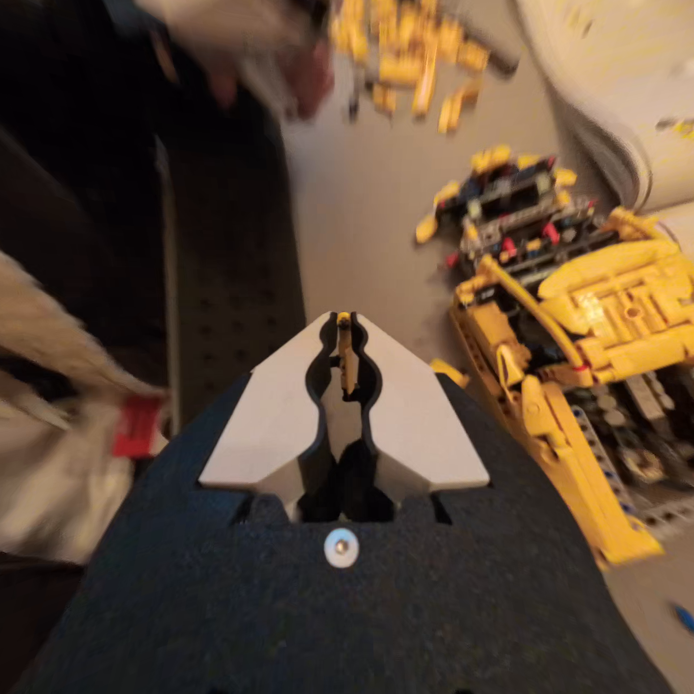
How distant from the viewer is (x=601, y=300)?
145mm

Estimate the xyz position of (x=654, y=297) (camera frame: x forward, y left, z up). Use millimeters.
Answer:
(141, -149, 24)

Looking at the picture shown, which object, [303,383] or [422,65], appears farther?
[422,65]

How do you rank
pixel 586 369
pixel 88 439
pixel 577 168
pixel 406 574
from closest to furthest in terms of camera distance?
pixel 406 574
pixel 586 369
pixel 577 168
pixel 88 439

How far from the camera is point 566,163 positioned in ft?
0.751

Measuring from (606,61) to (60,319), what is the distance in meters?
0.432

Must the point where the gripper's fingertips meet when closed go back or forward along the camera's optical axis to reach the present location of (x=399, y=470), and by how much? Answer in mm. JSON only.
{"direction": "back", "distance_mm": 86}

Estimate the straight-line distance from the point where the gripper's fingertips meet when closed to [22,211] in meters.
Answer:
0.195

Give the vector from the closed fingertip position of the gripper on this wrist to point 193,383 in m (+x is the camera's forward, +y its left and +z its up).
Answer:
(0.063, 0.113, -0.042)

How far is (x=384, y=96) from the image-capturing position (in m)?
0.257

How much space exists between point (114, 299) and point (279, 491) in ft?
0.888

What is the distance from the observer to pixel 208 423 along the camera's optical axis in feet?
0.255

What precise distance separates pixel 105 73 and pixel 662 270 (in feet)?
1.270

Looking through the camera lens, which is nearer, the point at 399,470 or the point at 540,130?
the point at 399,470

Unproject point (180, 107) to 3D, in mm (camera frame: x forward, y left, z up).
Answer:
(260, 149, 213)

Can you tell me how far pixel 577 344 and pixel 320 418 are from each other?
139 millimetres

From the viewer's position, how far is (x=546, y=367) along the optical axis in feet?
0.555

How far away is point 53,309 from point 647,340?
304 mm

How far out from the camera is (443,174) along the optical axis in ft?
0.800

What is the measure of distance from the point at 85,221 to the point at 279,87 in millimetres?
167

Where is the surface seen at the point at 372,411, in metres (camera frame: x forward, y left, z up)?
(0.081, -0.007, -0.018)

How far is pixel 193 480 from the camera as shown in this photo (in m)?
0.064

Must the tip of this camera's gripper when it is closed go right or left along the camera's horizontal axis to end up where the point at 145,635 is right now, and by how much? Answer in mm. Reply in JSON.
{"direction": "left", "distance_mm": 27}

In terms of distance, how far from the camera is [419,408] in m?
0.082

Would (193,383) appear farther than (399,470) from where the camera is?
Yes

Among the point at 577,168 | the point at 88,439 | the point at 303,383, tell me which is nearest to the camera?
the point at 303,383

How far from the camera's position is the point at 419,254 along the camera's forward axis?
0.235 meters
